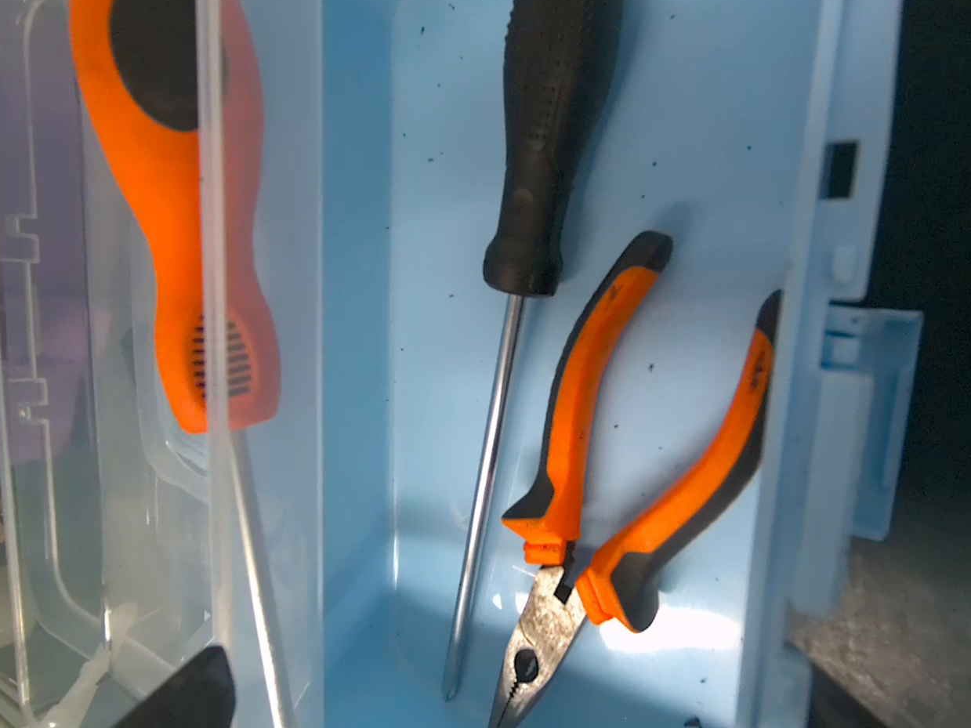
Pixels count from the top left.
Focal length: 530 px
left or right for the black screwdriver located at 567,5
right

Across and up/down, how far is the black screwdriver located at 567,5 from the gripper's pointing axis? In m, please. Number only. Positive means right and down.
[0.023, -0.109]

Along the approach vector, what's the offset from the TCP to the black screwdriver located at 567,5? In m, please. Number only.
0.102

